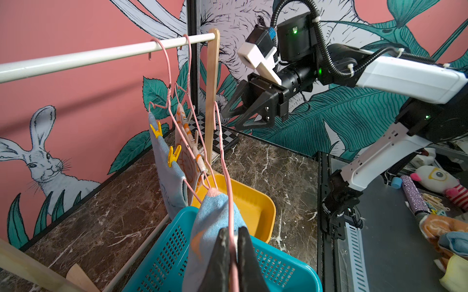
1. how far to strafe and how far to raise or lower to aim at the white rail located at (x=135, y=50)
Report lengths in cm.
left: 13 centimetres and up: 9 centimetres
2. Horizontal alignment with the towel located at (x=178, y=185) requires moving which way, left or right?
left
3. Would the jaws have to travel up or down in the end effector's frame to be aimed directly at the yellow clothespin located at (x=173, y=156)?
down
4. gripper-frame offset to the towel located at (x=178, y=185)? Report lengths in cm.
left: 13 centimetres, down: 18 centimetres and forward: 25 centimetres
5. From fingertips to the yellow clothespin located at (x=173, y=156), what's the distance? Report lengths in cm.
32 centimetres
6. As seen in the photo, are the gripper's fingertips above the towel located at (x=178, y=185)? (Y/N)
N
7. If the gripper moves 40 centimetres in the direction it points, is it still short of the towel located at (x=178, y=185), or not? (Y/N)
N
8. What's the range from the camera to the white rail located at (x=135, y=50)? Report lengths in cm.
23 centimetres
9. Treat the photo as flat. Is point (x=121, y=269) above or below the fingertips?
below
